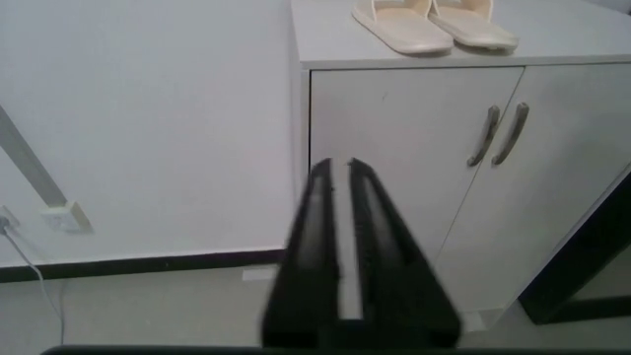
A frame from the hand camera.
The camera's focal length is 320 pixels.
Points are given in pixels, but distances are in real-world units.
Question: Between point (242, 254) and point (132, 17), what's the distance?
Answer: 53.8 centimeters.

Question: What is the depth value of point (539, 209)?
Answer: 45.2 centimeters.

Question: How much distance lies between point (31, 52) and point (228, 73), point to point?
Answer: 27.4 centimeters.

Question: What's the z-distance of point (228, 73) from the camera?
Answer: 50.7 centimeters.

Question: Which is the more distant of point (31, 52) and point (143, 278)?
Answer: Point (143, 278).

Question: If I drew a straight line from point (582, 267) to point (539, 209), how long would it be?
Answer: 25.4 centimeters.

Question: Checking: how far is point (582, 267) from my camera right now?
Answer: 58.8 centimeters.

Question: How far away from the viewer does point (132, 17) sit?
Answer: 44.3 centimeters.

